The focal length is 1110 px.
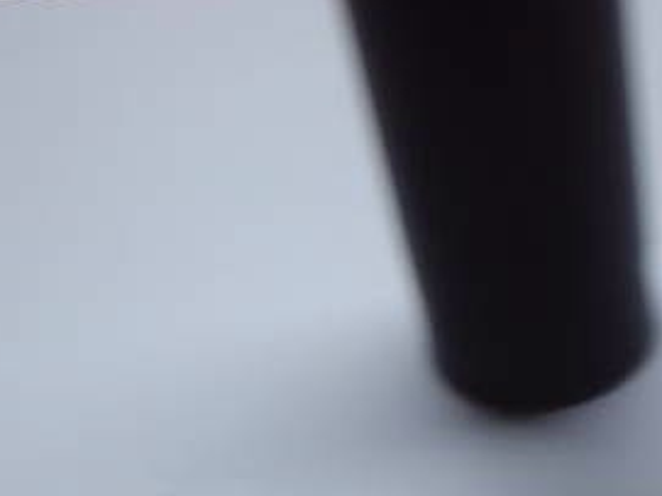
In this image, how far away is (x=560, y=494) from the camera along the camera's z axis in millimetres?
259

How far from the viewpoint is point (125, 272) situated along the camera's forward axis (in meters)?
0.395

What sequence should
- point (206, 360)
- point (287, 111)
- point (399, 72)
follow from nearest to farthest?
1. point (399, 72)
2. point (206, 360)
3. point (287, 111)

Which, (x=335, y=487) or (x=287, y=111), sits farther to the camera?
(x=287, y=111)

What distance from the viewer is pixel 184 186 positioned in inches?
17.27

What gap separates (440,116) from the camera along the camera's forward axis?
243mm

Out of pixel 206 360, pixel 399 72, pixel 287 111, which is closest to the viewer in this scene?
pixel 399 72

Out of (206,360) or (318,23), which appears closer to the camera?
(206,360)

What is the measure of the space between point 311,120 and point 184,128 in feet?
0.196

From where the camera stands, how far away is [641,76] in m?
0.424

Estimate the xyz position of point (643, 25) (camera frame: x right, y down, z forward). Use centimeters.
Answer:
(12.7, -8.9, 46.1)

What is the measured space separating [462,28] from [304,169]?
20.0cm

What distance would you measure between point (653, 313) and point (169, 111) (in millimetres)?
272

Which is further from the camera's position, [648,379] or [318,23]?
[318,23]

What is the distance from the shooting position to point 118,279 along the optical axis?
39.2 centimetres

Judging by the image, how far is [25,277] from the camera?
0.409 m

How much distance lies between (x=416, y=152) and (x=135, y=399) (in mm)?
129

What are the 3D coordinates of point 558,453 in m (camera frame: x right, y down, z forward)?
(0.057, 0.051, 0.271)

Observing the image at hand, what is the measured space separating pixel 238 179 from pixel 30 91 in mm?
172

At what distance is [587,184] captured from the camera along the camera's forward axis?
25.4 cm

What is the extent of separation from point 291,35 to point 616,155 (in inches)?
12.00

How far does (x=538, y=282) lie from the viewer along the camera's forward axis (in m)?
0.264

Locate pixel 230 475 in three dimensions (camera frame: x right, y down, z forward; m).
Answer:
(-0.027, 0.061, 0.293)
